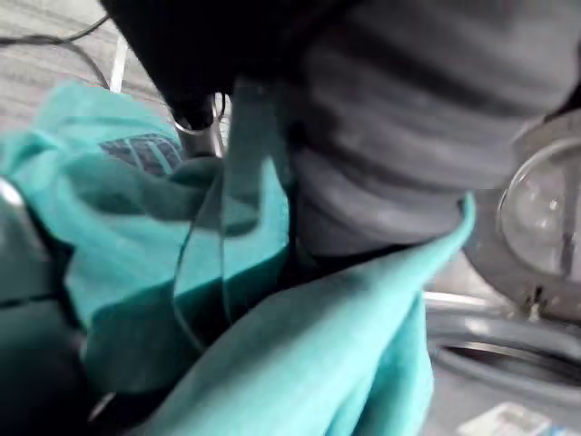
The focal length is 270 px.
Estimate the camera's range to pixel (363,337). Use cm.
6.4 centimetres
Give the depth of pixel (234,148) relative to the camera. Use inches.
3.0 inches
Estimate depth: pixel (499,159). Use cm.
6.3 centimetres
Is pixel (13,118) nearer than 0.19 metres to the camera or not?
No
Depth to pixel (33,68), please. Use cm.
43.7 centimetres
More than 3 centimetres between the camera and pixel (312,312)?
Yes
